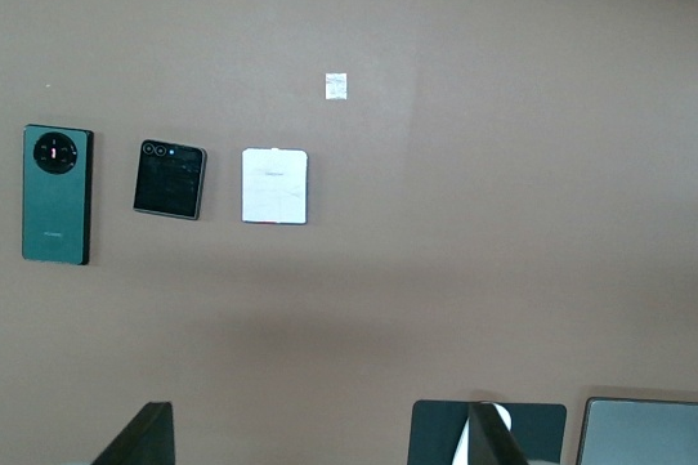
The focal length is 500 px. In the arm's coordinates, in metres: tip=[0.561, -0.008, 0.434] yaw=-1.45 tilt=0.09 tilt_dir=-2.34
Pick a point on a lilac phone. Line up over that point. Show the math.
Lilac phone: pixel (276, 186)
Spot straight below the gripper: (322, 219)
Offset right in the image: about -0.052 m
Offset up in the image: about 0.043 m
Image right, in the arm's axes = (cos(yaw), sin(yaw)) = (cos(-1.45), sin(-1.45)) = (0.121, -0.993)
Image up, in the arm's axes = (-sin(yaw), cos(yaw)) = (0.993, 0.121)
Move = offset right * image right + offset up * image up = -0.052 * (0.121, -0.993) + 0.043 * (0.993, 0.121) = (0.036, 0.057) m
Goal = tip + move = (0.561, -0.008) + (0.036, 0.057) = (0.597, 0.049) m
Distance to move = sqrt(0.036^2 + 0.057^2) = 0.067 m
Lined up before the move (within 0.02 m)? 0.067 >= 0.02, so no
